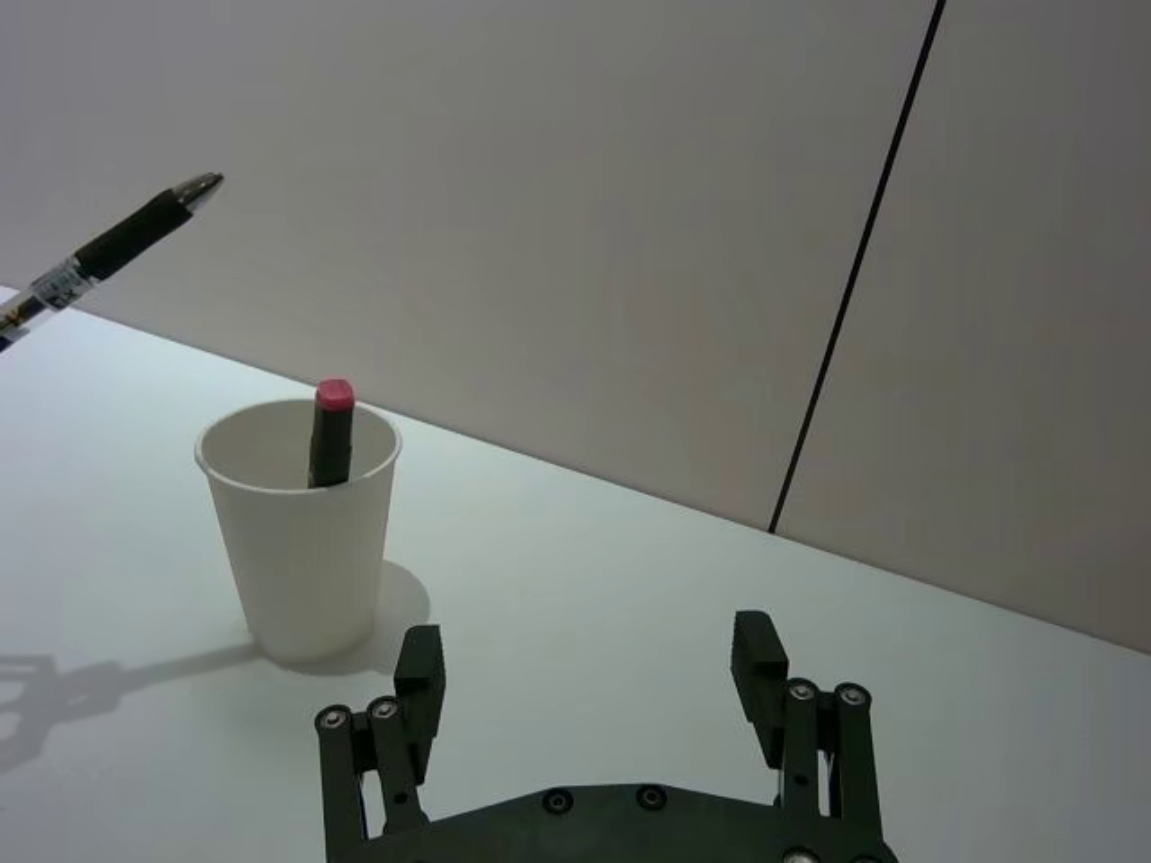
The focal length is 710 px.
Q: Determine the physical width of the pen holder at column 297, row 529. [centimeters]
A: 7.5 cm
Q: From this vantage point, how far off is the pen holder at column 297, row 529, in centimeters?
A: 29.8 cm
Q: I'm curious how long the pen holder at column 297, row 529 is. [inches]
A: 5.0 in
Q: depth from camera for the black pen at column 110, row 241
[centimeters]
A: 24.0 cm
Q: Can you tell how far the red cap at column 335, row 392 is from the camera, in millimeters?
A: 270 mm
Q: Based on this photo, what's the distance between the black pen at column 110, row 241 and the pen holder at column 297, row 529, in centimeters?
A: 12.8 cm
